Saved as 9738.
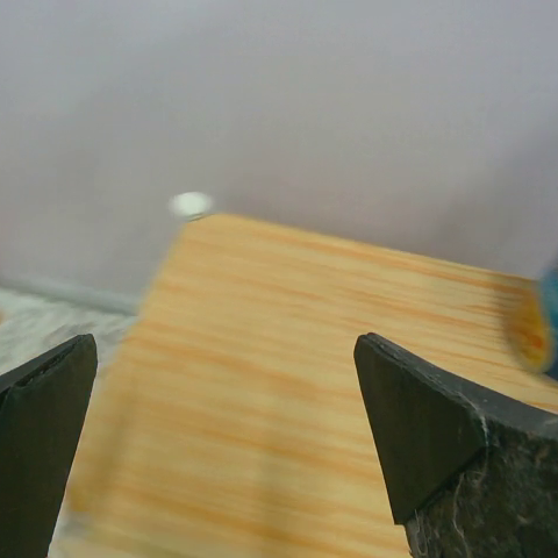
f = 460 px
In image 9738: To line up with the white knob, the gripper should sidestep left.
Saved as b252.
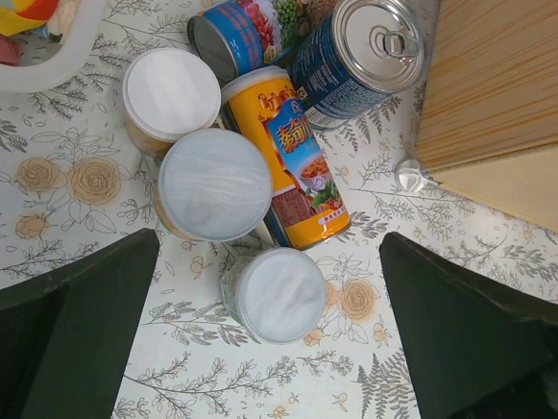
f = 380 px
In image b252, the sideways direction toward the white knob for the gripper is right.
